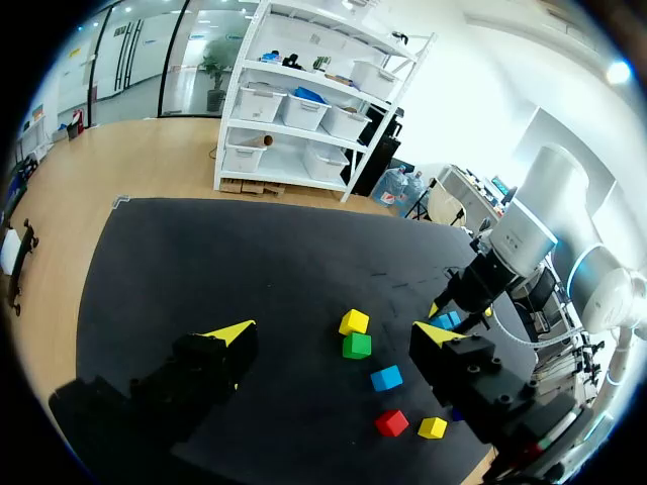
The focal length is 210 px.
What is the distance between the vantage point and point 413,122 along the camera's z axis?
207.3 centimetres

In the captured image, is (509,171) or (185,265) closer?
(185,265)

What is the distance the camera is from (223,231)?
1.083 ft

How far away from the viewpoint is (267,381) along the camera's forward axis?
0.213 m

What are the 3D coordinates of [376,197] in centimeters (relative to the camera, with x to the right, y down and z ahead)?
(46.5, -53.3, 222.0)

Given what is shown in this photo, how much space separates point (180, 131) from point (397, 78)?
2.375m

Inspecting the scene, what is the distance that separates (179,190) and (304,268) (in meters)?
1.522

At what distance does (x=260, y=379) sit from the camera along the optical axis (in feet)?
0.693

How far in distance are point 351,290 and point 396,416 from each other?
0.223 m

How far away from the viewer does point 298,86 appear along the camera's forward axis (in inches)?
50.18

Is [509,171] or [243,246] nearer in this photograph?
[243,246]

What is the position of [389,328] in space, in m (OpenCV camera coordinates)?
(0.097, 0.141, 0.338)

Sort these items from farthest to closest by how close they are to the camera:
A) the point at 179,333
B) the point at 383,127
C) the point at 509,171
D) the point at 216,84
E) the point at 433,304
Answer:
the point at 509,171 → the point at 216,84 → the point at 383,127 → the point at 433,304 → the point at 179,333

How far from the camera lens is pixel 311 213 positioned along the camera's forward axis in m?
0.458

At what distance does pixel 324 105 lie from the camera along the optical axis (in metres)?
1.191

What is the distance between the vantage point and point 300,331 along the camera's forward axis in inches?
10.87

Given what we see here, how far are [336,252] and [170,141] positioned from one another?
7.886 ft

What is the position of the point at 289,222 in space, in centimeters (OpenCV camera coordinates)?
(-8.6, -4.8, 41.1)

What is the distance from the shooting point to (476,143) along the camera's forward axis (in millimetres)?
2324

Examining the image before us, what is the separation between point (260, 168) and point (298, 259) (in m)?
1.423

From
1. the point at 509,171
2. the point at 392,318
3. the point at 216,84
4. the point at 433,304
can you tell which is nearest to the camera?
the point at 392,318

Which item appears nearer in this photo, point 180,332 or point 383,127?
point 180,332

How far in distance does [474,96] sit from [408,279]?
9.687ft
